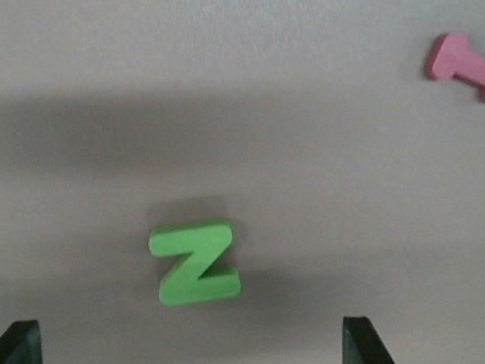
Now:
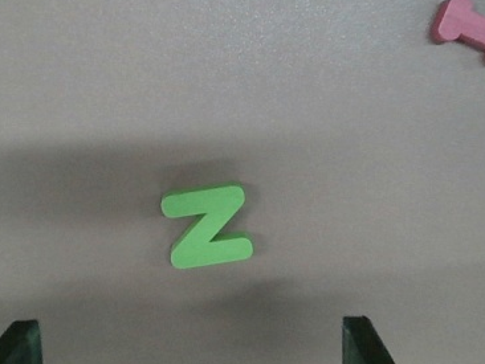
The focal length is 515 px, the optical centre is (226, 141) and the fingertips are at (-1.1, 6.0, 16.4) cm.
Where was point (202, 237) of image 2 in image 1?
[190, 274]
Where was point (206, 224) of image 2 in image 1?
[194, 262]
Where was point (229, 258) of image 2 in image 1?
[218, 294]
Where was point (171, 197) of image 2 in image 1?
[158, 237]
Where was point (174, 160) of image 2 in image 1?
[162, 193]
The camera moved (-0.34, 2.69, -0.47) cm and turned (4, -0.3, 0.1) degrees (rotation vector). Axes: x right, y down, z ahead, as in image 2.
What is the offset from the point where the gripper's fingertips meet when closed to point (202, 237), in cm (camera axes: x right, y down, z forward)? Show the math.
Same point in image 1: (190, 274)
Lens distortion: small
Corrected for the turn = (190, 274) rotated by (-4, 0.3, -0.1) degrees = (192, 313)
Shift in y = 313 − 237 = 76 px
Pixels from centre = 313 − 141 = 172 px
Depth = (focal length × move down − pixels from centre × move ahead) ÷ shift = (515 × 2.69 − 172 × (-0.47)) ÷ 76 = (1385.35 − (-80.84)) ÷ 76 = 1466.19 ÷ 76 = 19.3 cm
Right of the camera = (x − centre x) × depth ÷ focal length = (202 − 226) × 19.3 ÷ 515 = -0.9 cm
Down from the camera = (y − centre y) × depth ÷ focal length = (237 − 141) × 19.3 ÷ 515 = 3.6 cm
Offset = (right, down, depth) − fingertips = (-0.9, 3.6, 19.3) − (-1.1, 6.0, 16.4) = (0.2, -2.4, 2.9) cm
If I closed now, would that point be between the fingertips? no
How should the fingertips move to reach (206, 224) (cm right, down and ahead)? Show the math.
Same point in image 1: (194, 262)
Lens distortion: small
Corrected for the turn = (194, 262) rotated by (-4, 0.3, -0.1) degrees = (196, 301)
Shift in y = 301 − 224 = 77 px
Pixels from centre = 301 − 141 = 160 px
Depth = (focal length × move down − pixels from centre × move ahead) ÷ shift = (515 × 2.69 − 160 × (-0.47)) ÷ 77 = (1385.35 − (-75.2)) ÷ 77 = 1460.55 ÷ 77 = 19.0 cm
Right of the camera = (x − centre x) × depth ÷ focal length = (206 − 226) × 19.0 ÷ 515 = -0.7 cm
Down from the camera = (y − centre y) × depth ÷ focal length = (224 − 141) × 19.0 ÷ 515 = 3.1 cm
Offset = (right, down, depth) − fingertips = (-0.7, 3.1, 19.0) − (-1.1, 6.0, 16.4) = (0.4, -2.9, 2.6) cm
If I closed now, would that point be between the fingertips? no
